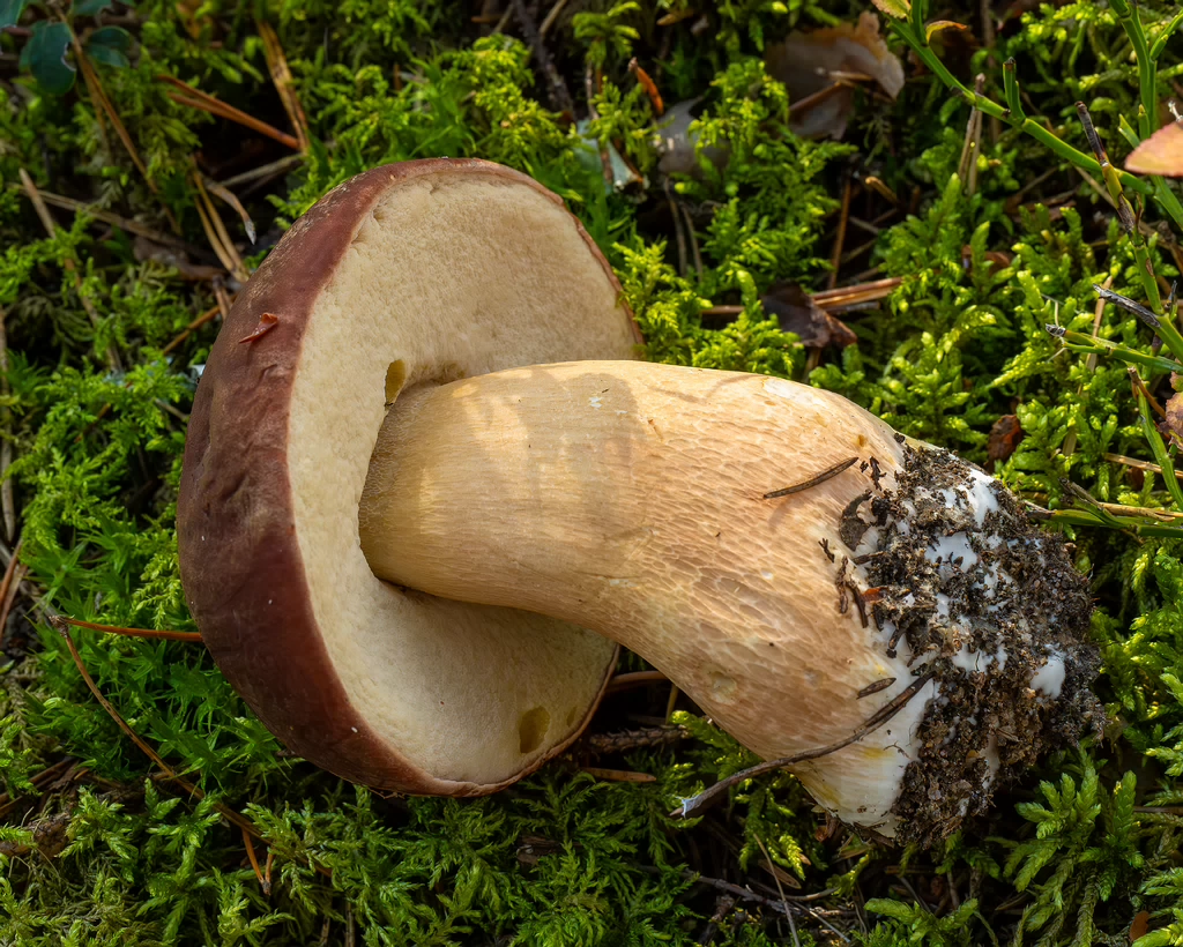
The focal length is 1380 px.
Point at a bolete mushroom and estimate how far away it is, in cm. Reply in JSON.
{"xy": [590, 521], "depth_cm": 21.9}
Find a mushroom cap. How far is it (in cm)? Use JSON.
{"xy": [314, 452], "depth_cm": 20.6}
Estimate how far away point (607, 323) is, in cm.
27.1
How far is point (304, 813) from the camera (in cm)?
25.0
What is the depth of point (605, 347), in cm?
27.4
